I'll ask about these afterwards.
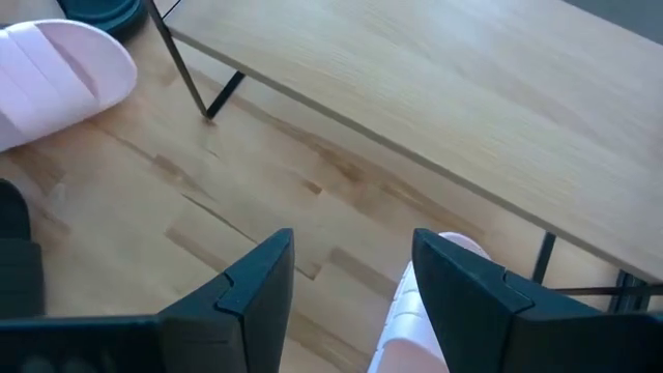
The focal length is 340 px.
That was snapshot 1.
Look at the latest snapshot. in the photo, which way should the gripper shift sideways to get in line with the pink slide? Left.
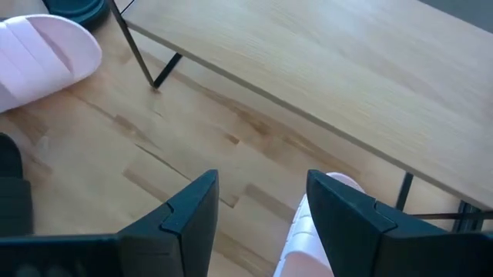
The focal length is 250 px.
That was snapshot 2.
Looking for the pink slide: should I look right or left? Left.
